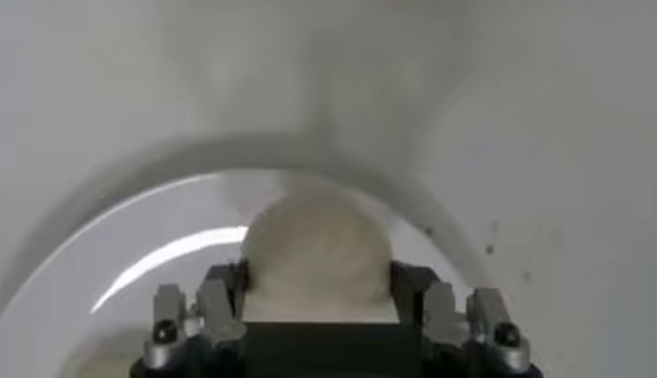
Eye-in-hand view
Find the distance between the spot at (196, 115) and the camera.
~0.32 m
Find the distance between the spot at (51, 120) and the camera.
~0.30 m
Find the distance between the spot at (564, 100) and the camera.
~0.37 m
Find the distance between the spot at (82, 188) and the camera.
~0.30 m
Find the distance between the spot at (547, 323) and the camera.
~0.37 m
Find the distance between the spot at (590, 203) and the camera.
~0.38 m
